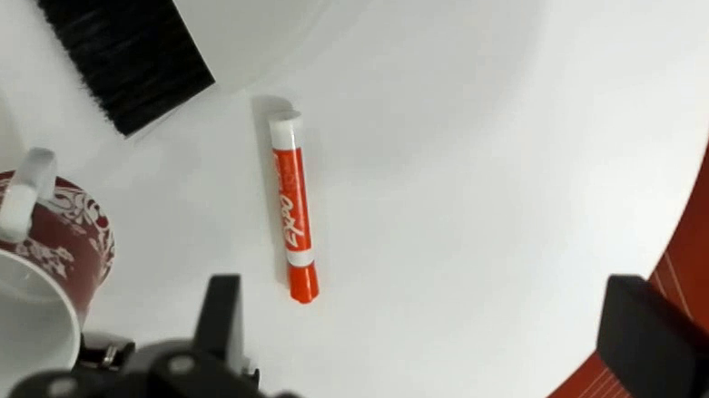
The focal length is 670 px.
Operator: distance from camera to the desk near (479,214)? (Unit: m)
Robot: 0.416 m
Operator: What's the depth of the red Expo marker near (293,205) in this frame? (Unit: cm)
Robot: 37.9 cm
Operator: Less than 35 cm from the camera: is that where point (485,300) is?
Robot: no
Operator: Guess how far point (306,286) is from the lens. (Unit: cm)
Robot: 40.4 cm
